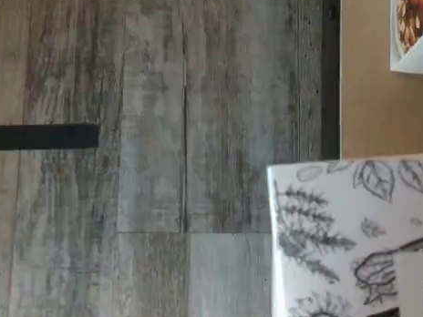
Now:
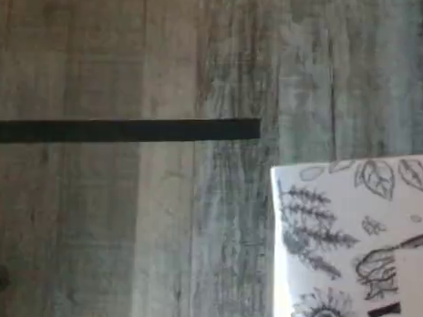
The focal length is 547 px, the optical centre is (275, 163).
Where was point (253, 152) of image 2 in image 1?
[90, 163]
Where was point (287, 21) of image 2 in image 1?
[135, 13]
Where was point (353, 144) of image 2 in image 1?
[207, 154]
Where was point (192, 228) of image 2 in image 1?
[13, 252]
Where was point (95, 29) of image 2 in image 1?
out of view
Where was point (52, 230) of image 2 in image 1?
out of view
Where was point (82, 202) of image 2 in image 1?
out of view
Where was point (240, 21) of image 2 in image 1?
[79, 12]
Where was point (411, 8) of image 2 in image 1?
[277, 2]
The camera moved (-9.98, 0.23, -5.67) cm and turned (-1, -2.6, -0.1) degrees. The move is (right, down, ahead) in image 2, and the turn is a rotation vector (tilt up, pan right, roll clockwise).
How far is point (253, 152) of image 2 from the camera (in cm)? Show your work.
In image 1: (90, 163)
Lens distortion: small
Corrected for the turn = (90, 163) rotated by (1, 2.6, 0.1) degrees = (117, 153)
Shift in x = 117 − 253 = -136 px
Pixels from centre = 117 − 275 = -158 px
Depth = (focal length × move right − pixels from centre × move ahead) / shift = (547 × (-9.98) − (-158) × (-5.67)) / (-136) = (-5459.06 − 895.86) / (-136) = -6354.92 / (-136) = 46.7 cm
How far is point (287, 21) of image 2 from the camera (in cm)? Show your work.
In image 1: (135, 13)
Lens distortion: small
Corrected for the turn = (135, 13) rotated by (1, 2.6, 0.1) degrees = (161, 4)
Shift in x = 161 − 287 = -126 px
Pixels from centre = 161 − 275 = -114 px
Depth = (focal length × move right − pixels from centre × move ahead) / shift = (547 × (-9.98) − (-114) × (-5.67)) / (-126) = (-5459.06 − 646.38) / (-126) = -6105.44 / (-126) = 48.5 cm
